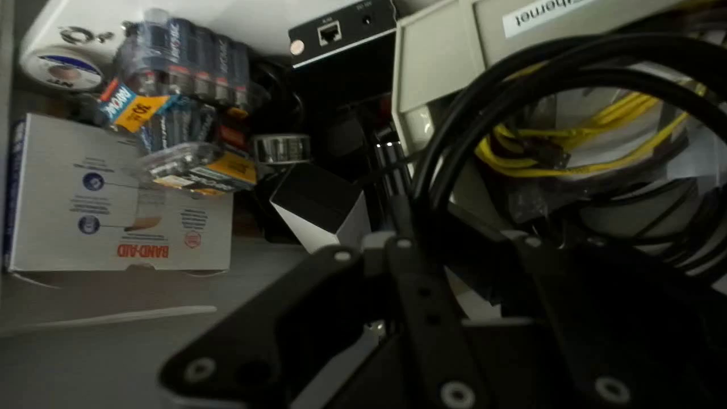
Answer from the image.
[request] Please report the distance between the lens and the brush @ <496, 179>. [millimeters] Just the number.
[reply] No brush in view
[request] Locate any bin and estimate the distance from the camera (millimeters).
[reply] <443, 57>, 306mm
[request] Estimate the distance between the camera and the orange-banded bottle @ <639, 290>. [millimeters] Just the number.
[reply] Not found
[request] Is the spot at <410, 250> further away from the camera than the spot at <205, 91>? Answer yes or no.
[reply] No
